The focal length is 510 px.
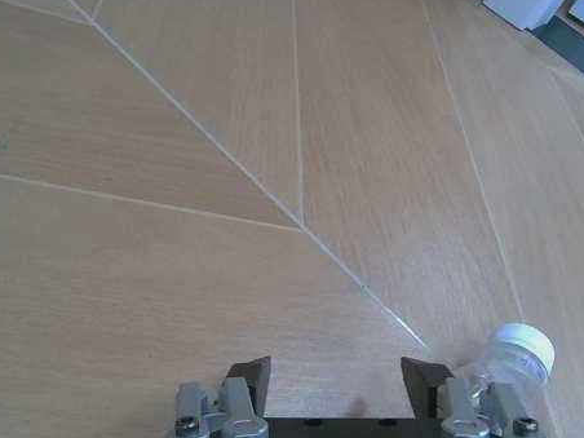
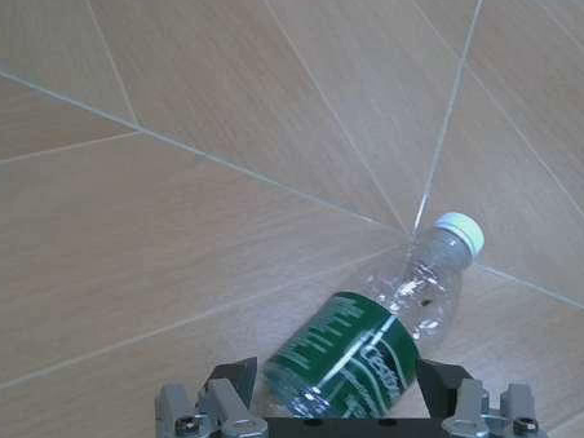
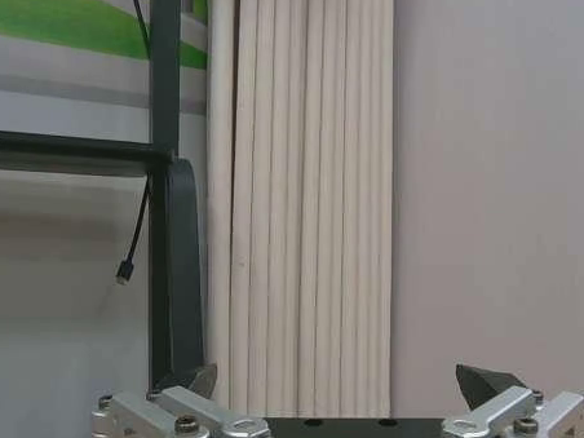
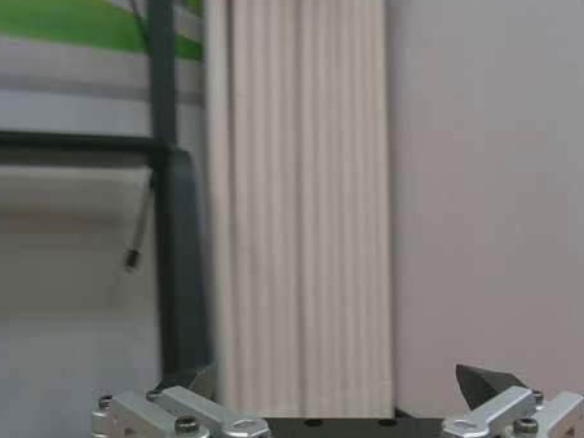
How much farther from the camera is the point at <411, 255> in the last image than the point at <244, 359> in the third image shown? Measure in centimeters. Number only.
14.5

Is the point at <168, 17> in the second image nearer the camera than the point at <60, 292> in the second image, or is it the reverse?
point at <60, 292> in the second image

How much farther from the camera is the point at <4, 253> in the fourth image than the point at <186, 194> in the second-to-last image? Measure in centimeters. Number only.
17.0

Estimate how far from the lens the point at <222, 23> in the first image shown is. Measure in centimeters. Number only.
40.8

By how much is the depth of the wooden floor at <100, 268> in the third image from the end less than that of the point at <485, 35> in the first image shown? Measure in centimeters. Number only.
25.7

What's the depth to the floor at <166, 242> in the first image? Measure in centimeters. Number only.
26.5

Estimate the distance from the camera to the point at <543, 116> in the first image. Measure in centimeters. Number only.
48.6

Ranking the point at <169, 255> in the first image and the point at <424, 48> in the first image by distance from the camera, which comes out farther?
point at <424, 48> in the first image

